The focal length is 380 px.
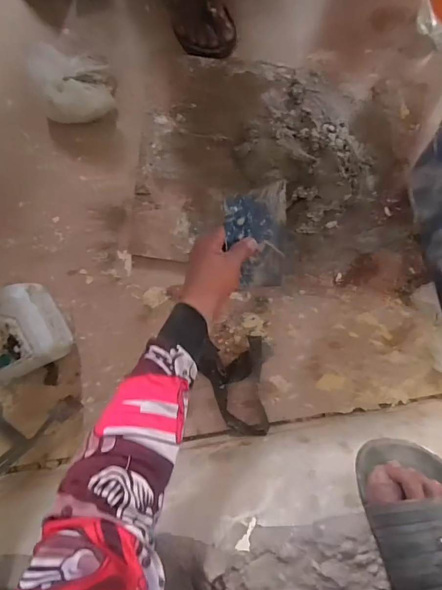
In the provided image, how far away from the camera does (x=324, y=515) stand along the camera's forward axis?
45.9 cm

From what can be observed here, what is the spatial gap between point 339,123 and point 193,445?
628 millimetres

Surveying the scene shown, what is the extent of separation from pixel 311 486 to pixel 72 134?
74.2cm

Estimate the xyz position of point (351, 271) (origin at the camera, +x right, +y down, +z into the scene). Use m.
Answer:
(0.227, -0.040, 0.664)

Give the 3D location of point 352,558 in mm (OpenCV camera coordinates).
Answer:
(151, 303, 440)

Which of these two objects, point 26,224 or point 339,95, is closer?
point 339,95

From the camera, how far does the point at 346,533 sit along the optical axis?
44.1cm

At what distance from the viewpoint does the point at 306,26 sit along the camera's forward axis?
671 mm

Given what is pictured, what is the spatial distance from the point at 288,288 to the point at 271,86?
35.7 cm

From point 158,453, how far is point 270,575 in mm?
235

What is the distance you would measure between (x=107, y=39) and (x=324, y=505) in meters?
0.869

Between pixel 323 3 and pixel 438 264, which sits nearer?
pixel 438 264

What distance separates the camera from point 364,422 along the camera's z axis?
65.2cm

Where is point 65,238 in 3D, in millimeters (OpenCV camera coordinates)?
(-306, -112, 751)

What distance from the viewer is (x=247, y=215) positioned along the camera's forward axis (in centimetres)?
50.0

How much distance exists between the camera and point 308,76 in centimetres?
65.7

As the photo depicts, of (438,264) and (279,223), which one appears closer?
(438,264)

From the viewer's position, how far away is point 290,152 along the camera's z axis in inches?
23.94

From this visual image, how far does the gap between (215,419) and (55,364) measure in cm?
33.5

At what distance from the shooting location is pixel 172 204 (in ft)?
2.296

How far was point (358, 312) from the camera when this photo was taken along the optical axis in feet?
2.241

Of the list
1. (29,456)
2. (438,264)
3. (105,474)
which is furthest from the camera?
(29,456)

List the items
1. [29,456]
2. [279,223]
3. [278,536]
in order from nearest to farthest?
[278,536]
[279,223]
[29,456]
